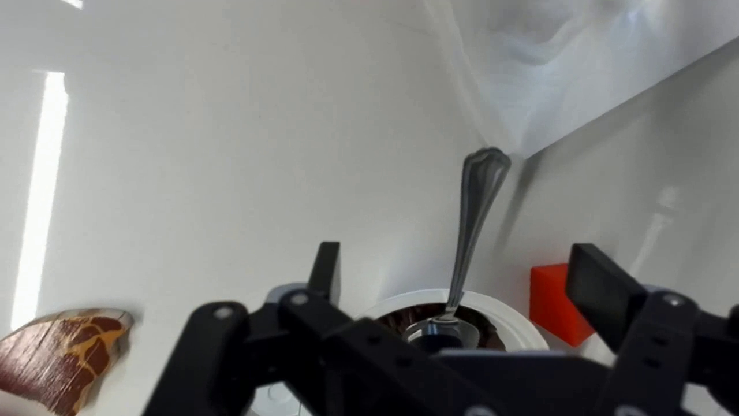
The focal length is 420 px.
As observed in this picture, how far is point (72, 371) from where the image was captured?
27.1 centimetres

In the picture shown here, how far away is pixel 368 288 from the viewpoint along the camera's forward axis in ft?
0.936

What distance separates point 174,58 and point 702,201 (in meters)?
0.354

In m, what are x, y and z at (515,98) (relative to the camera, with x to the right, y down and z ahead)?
(0.086, -0.067, 0.254)

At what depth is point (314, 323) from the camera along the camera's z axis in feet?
0.341

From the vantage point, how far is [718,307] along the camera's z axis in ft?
1.035

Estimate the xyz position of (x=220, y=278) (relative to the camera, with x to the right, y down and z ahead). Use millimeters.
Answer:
(-98, 45, 274)

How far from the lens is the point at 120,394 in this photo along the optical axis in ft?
0.946

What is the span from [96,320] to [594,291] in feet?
0.912

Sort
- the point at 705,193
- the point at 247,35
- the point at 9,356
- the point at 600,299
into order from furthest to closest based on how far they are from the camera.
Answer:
the point at 705,193, the point at 9,356, the point at 247,35, the point at 600,299

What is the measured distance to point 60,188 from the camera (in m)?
0.252

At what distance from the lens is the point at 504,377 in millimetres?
89

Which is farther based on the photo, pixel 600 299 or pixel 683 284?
pixel 683 284

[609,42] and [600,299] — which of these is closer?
[600,299]

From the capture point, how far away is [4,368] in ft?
0.873

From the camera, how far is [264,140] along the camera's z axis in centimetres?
25.6

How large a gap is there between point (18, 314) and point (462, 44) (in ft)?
1.057

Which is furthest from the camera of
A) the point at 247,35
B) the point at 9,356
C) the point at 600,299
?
the point at 9,356

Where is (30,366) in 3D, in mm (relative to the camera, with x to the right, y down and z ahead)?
(-215, 99, 267)

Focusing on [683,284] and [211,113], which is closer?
[211,113]

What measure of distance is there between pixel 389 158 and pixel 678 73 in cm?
19.2

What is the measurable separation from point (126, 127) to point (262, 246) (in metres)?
0.105

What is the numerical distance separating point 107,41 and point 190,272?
0.142 meters
